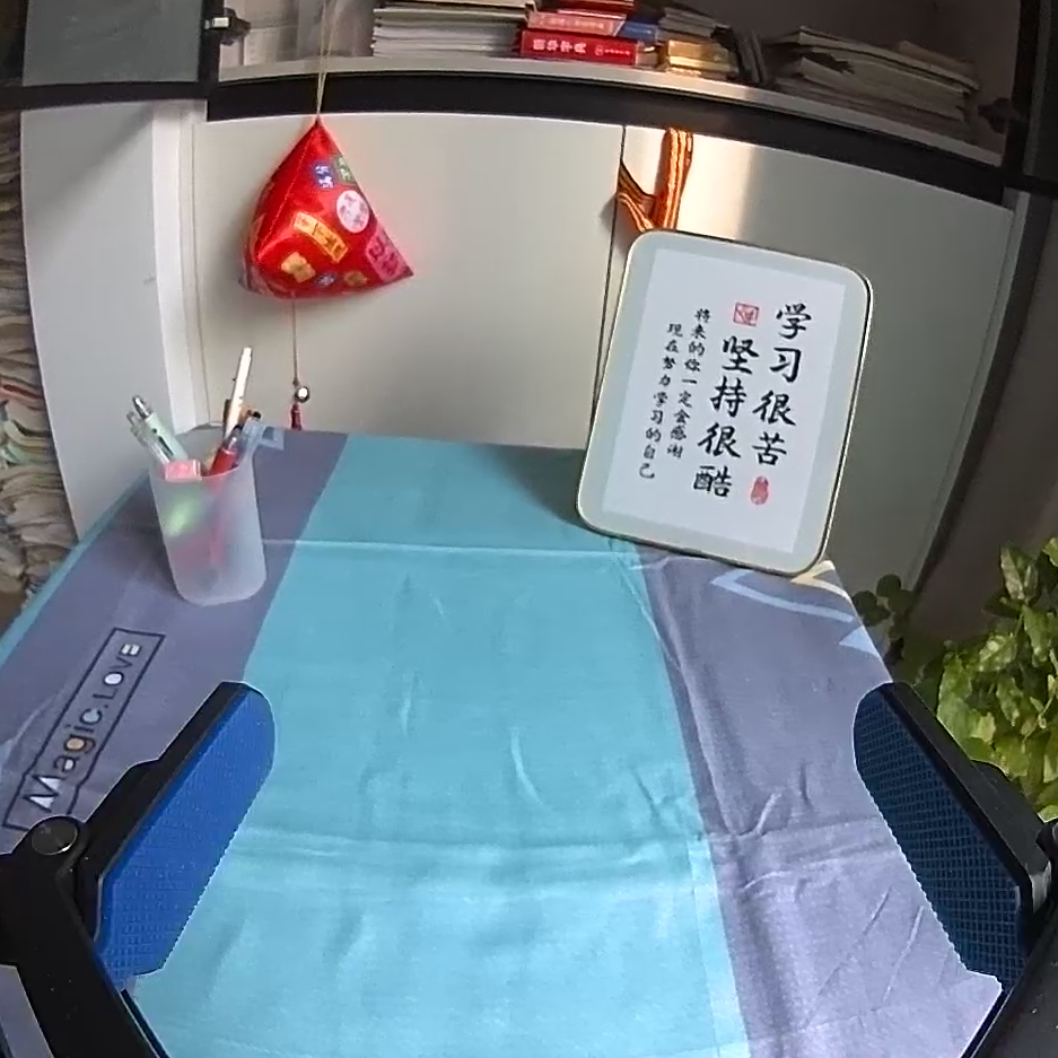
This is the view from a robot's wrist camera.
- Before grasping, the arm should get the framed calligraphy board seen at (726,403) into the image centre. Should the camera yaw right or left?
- right
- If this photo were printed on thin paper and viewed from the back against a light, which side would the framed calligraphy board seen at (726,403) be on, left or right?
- left
